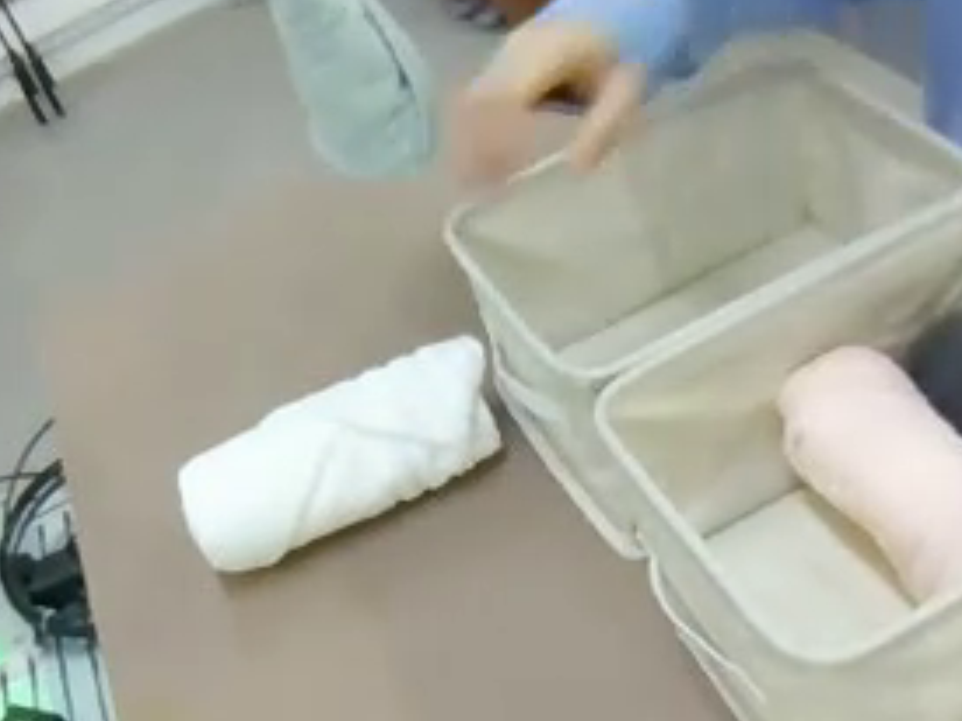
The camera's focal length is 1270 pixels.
> Please, the length of the white roll seen at (x=369, y=442)?
[A] 0.76 m
[B] 0.10 m
[C] 0.20 m
[D] 0.39 m
C
> What's the minimum gripper opening that fits around the white roll seen at (x=369, y=442)?
[A] 0.05 m
[B] 0.09 m
B
> Guess how far the white roll seen at (x=369, y=442) is from the lens.
[A] 1.44 m
[B] 0.44 m
[C] 0.79 m
C
